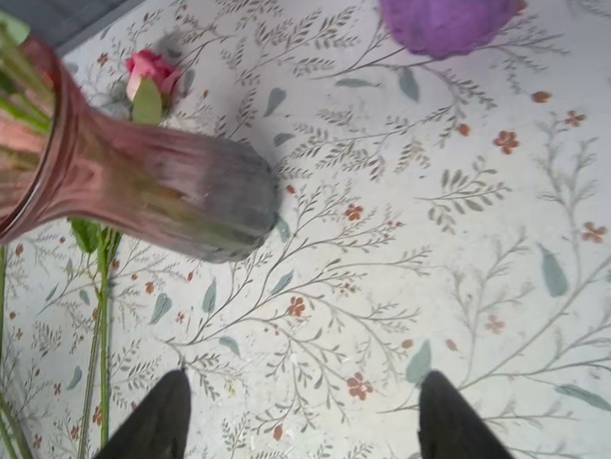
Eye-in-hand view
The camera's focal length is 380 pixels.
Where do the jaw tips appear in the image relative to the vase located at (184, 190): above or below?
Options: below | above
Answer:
below
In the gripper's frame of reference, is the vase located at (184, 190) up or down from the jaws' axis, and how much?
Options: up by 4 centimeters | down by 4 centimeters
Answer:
down by 4 centimeters
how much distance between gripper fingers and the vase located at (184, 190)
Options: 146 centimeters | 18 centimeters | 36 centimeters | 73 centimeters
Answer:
18 centimeters
